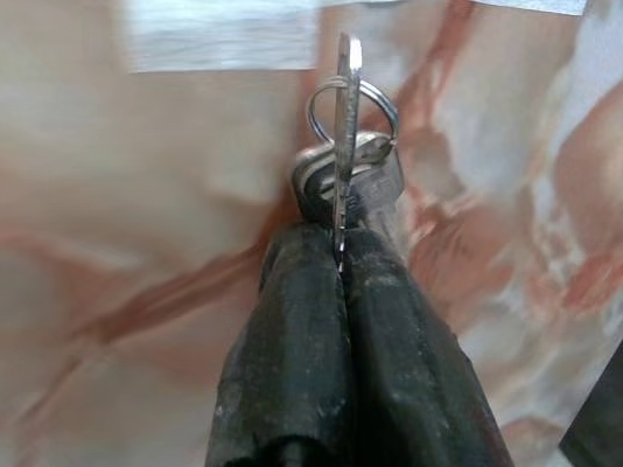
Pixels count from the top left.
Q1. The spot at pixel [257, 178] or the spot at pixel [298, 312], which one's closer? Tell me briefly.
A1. the spot at pixel [298, 312]

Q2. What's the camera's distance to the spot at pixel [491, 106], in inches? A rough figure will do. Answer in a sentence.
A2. I'd say 4 inches.

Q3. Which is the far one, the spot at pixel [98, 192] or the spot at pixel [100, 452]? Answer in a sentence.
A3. It would be the spot at pixel [100, 452].

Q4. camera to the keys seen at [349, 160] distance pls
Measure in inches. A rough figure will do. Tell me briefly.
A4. About 4 inches.

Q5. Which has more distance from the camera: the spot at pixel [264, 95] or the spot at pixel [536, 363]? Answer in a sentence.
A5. The spot at pixel [536, 363] lies farther out.

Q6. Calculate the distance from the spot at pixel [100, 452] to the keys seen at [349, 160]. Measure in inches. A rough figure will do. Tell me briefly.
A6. Around 4 inches.

